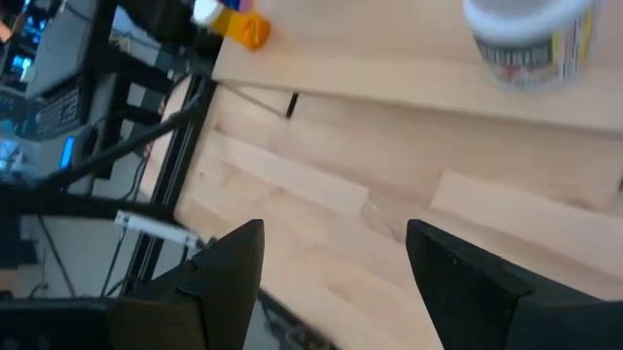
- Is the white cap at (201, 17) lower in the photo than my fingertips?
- no
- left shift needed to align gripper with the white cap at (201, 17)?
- yes
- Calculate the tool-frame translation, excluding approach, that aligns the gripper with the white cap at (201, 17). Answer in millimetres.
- 111 mm left; 93 mm up
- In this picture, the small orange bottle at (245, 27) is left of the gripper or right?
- left
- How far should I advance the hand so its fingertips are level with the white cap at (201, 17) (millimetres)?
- 236 mm
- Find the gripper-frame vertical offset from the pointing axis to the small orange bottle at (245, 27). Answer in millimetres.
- 86 mm up
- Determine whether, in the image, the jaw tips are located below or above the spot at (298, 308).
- above
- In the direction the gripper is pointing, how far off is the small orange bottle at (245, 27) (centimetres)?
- 25.7 cm
